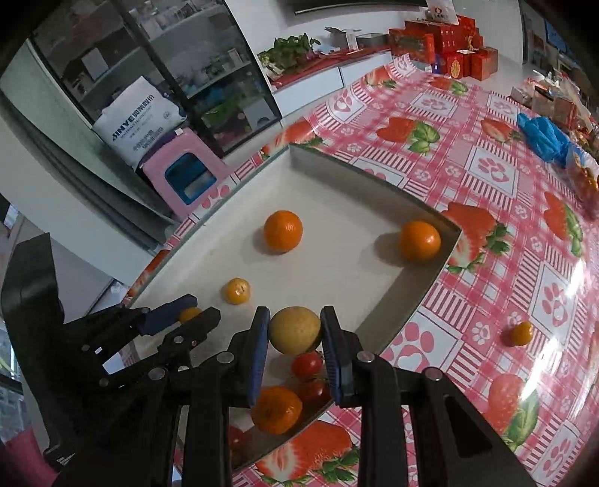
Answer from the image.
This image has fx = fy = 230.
(1) How far from the camera would you say point x=370, y=257 is?
Solution: 19.5 cm.
(2) Note to self: check how much farther point x=328, y=112 is from the camera than point x=338, y=328.
Solution: I'd say 19.7 cm.
(3) Estimate depth: point x=207, y=134.
Solution: Point x=207, y=134 sits about 115.9 cm away.
(4) depth from camera for point x=269, y=167
Solution: The depth is 25.4 cm.
(5) Figure out whether point x=259, y=187 or point x=303, y=257 is nearer the camera.
Solution: Point x=303, y=257 sits closer.
(6) Distance of point x=338, y=328 relative to point x=259, y=187?
Solution: About 20.8 cm.
